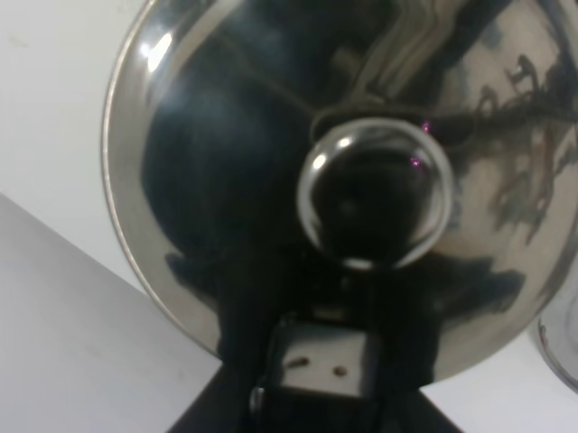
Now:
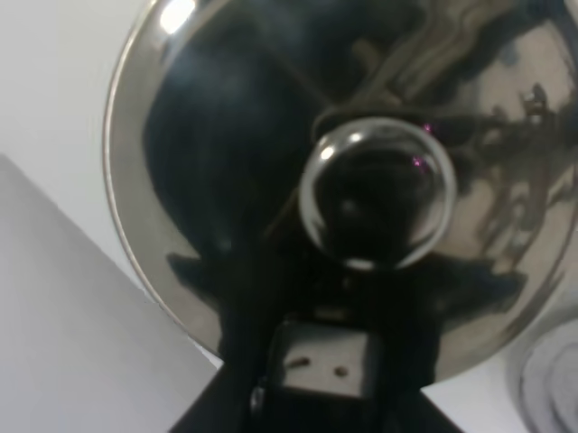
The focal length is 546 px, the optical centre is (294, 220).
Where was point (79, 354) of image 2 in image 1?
[107, 367]
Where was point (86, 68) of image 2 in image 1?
[54, 85]
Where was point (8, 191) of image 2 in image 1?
[11, 220]
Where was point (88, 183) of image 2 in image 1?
[82, 200]
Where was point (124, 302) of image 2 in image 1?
[142, 310]
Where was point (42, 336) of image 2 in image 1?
[68, 355]
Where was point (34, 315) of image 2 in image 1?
[57, 336]
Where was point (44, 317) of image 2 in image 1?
[67, 337]
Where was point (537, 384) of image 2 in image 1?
[559, 329]
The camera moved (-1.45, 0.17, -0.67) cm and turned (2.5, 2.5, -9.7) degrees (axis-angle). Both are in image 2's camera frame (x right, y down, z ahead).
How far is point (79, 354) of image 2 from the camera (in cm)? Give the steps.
Same point in image 1: (107, 367)
Lens distortion: small
Without the rotation = (107, 367) rotated by (-2.5, -2.5, 9.7) degrees = (53, 359)
Disparity in x = 53 - 79 = -26 px
Pixels from centre = 53 - 294 = -241 px
Depth = (focal length * move right - pixels from centre * move ahead) / disparity = (546 * (-1.45) - (-241) * (-0.67)) / (-26) = (-791.7 - 161.47) / (-26) = -953.17 / (-26) = 36.7 cm
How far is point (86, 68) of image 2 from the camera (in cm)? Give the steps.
Same point in image 1: (54, 85)
Lens distortion: small
Without the rotation = (54, 85) rotated by (-2.5, -2.5, 9.7) degrees = (53, 67)
Disparity in x = 53 - 86 = -33 px
Pixels from centre = 53 - 294 = -241 px
Depth = (focal length * move right - pixels from centre * move ahead) / disparity = (546 * (-1.45) - (-241) * (-0.67)) / (-33) = (-791.7 - 161.47) / (-33) = -953.17 / (-33) = 28.9 cm
